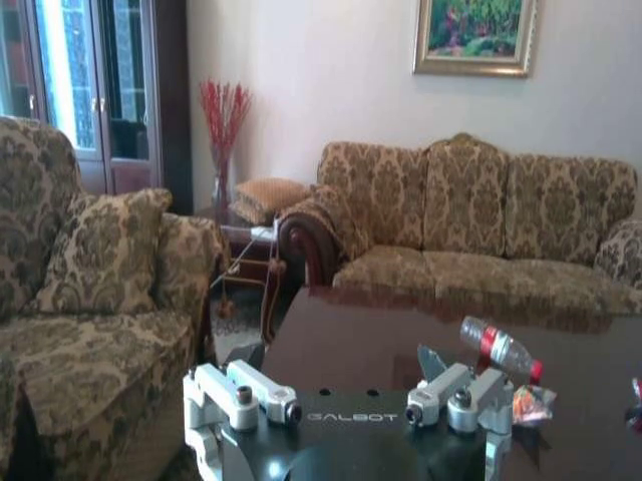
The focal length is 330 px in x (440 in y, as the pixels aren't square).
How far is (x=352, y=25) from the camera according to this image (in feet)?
7.761

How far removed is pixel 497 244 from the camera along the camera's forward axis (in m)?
2.077

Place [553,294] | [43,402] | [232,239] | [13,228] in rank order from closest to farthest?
[43,402], [13,228], [553,294], [232,239]

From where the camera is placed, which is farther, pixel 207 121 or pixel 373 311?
pixel 207 121

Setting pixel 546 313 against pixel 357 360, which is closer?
pixel 357 360

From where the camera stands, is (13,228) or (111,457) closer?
(111,457)

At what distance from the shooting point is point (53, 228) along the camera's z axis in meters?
1.250

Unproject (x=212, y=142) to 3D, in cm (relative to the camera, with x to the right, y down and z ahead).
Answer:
(-87.1, -58.0, 246.3)

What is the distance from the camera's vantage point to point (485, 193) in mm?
2103

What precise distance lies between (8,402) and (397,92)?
7.728 feet

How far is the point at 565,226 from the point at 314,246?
1.563 meters

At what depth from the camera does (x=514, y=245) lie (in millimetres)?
2054

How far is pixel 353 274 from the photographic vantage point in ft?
5.547

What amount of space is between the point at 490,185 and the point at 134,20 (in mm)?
2530

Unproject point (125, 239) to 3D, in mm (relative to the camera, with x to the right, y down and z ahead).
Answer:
(-742, -13, 1193)

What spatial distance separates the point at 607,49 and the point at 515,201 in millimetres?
992

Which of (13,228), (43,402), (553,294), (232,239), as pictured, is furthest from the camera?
(232,239)

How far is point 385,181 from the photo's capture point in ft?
7.200

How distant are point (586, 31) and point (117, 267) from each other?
9.398 ft

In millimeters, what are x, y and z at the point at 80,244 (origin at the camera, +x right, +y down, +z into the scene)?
(-912, -2, 1195)

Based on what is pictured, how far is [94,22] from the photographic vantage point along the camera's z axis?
7.280ft

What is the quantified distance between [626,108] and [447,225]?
1332 millimetres

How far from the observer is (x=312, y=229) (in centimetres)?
171.7
